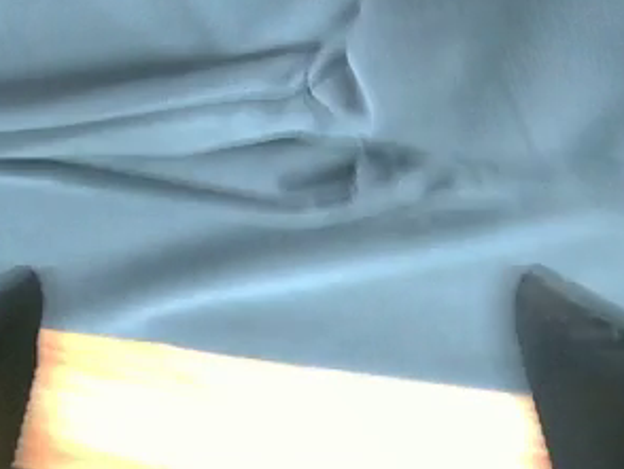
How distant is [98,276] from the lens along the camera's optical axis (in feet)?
1.088

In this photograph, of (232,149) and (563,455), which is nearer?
(563,455)

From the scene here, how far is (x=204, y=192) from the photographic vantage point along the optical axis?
27.1 centimetres

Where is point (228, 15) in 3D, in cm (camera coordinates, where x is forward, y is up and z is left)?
(21.9, 5.9, 2.3)

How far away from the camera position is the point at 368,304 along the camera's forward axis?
274mm

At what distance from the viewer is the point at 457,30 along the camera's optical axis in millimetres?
195

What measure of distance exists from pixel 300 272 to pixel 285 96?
7.1 centimetres

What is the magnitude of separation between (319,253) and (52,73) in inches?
4.14

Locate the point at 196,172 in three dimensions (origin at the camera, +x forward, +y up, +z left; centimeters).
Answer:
(26.6, 2.0, 3.8)

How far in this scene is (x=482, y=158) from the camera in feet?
0.709

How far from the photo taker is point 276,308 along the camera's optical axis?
11.64 inches

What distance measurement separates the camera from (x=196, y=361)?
1.122 feet

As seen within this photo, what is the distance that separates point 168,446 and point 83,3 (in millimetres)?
237

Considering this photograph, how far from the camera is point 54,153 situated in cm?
29.1

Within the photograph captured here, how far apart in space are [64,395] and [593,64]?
0.320 metres

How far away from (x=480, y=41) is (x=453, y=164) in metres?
0.039

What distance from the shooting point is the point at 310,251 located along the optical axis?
26.8 centimetres

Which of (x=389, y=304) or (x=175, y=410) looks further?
(x=175, y=410)

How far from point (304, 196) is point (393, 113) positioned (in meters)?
0.047

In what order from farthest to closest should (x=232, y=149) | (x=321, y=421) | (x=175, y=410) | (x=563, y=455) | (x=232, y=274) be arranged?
(x=175, y=410) > (x=321, y=421) > (x=232, y=274) > (x=232, y=149) > (x=563, y=455)

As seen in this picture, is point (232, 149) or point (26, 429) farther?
point (26, 429)

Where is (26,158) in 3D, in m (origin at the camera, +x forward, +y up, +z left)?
(0.300, 0.028, 0.106)

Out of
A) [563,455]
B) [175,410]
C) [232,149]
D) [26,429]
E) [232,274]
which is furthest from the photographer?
[26,429]
